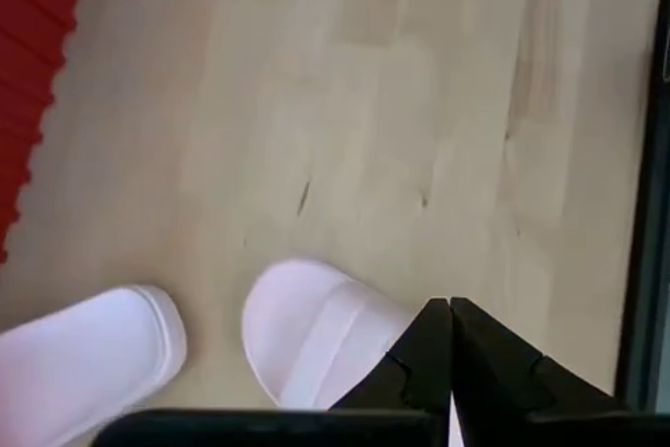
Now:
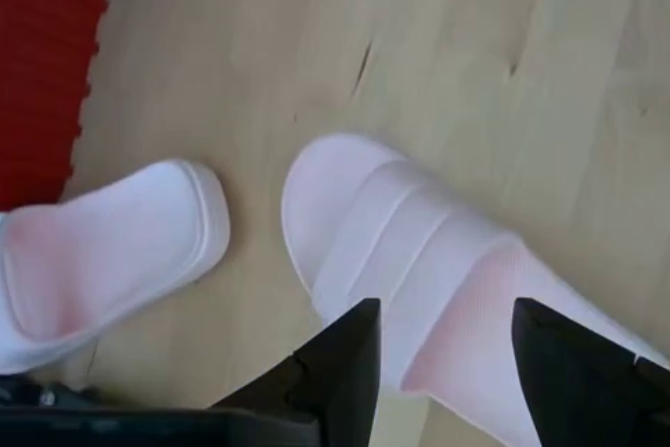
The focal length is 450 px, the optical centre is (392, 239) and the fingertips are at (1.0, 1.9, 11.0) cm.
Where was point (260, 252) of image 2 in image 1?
[217, 366]
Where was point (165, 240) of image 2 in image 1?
[121, 363]
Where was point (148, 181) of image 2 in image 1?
[100, 306]
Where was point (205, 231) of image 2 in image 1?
[167, 351]
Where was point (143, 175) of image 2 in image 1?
[95, 301]
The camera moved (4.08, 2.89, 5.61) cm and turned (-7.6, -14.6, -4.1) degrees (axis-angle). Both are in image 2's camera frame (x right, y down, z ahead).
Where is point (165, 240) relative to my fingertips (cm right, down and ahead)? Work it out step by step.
Same point in image 1: (121, 363)
Lens distortion: small
Corrected for the turn = (121, 363) rotated by (7.6, 14.6, 4.1) degrees = (258, 278)
Parallax in x = 258 − 165 = 93 px
Pixels from centre = 258 − 392 = -134 px
Depth = (focal length × move right − pixels from centre × move ahead) ÷ parallax = (450 × 4.08 − (-134) × 5.61) ÷ 93 = (1836 − (-751.74)) ÷ 93 = 2587.74 ÷ 93 = 27.8 cm
Right of the camera ≈ -14.2 cm
Down from the camera ≈ 0.0 cm
From the fingertips = (right, down, depth) − fingertips = (-14.2, 0.0, 27.8) − (1.0, 1.9, 11.0) = (-15.2, -1.9, 16.8) cm
Between the fingers? no
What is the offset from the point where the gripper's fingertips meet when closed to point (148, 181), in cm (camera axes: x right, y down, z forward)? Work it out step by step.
Same point in image 1: (100, 306)
Lens distortion: small
Corrected for the turn = (100, 306) rotated by (7.6, 14.6, 4.1) degrees = (243, 227)
Parallax in x = 243 − 148 = 95 px
Pixels from centre = 243 − 392 = -149 px
Depth = (focal length × move right − pixels from centre × move ahead) ÷ parallax = (450 × 4.08 − (-149) × 5.61) ÷ 95 = (1836 − (-835.89)) ÷ 95 = 2671.89 ÷ 95 = 28.1 cm
Right of the camera ≈ -15.4 cm
Down from the camera ≈ -3.7 cm
From the fingertips = (right, down, depth) − fingertips = (-15.4, -3.7, 28.1) − (1.0, 1.9, 11.0) = (-16.4, -5.6, 17.1) cm
Between the fingers? no
